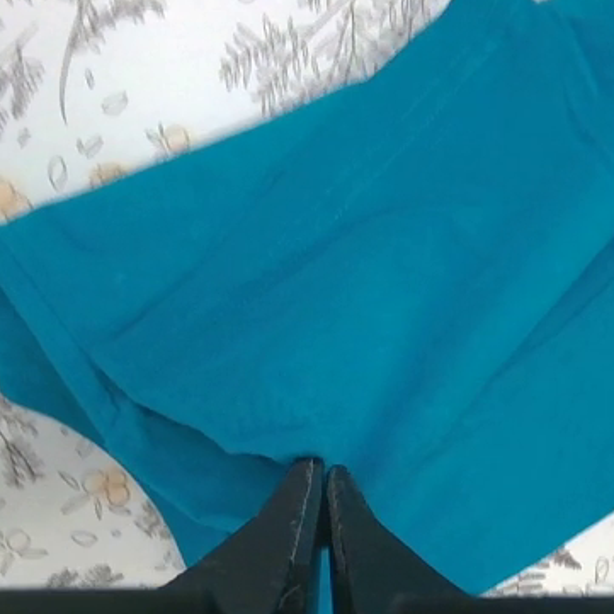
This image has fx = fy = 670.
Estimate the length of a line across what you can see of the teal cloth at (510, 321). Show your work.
Physical size ≈ 19.1 cm
Edges: (383, 69), (606, 510)
Apparent size = sqrt((606 - 383)^2 + (510 - 69)^2) = 494 px
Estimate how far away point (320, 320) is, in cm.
22.2
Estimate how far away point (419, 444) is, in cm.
24.1
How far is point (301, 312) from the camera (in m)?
0.224
